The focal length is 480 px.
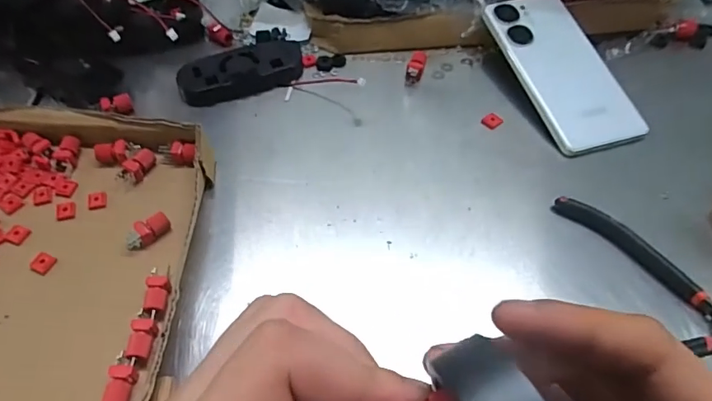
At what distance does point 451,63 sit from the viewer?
1.543 feet

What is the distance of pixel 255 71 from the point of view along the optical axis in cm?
42.7

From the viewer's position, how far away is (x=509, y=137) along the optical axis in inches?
16.28

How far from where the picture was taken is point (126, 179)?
1.157 ft

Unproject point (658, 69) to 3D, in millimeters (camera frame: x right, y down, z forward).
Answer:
(281, -122, 489)

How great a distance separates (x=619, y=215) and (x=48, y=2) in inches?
20.98

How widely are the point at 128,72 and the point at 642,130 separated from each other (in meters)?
0.441

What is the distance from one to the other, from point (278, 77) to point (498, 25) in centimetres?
20.2

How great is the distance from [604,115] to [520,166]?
85 millimetres

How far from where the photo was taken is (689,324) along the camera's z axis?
1.044 feet

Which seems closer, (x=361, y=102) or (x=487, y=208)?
(x=487, y=208)

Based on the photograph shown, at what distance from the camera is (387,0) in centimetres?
48.0

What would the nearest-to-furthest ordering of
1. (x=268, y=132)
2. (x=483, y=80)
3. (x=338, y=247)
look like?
(x=338, y=247)
(x=268, y=132)
(x=483, y=80)

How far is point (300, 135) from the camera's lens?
40.4 centimetres

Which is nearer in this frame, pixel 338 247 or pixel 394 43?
pixel 338 247

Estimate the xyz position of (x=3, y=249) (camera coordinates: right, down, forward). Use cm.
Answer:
(-24.9, 3.5, 31.2)

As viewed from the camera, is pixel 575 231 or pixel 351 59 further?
pixel 351 59

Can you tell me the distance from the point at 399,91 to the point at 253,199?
175mm

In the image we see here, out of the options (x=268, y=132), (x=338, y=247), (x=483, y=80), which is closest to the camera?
(x=338, y=247)

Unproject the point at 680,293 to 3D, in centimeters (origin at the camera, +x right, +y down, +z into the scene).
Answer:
(20.4, 6.0, 32.9)

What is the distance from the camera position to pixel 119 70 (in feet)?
1.389

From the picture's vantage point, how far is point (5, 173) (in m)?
0.345

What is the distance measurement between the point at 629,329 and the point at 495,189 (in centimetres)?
23.9
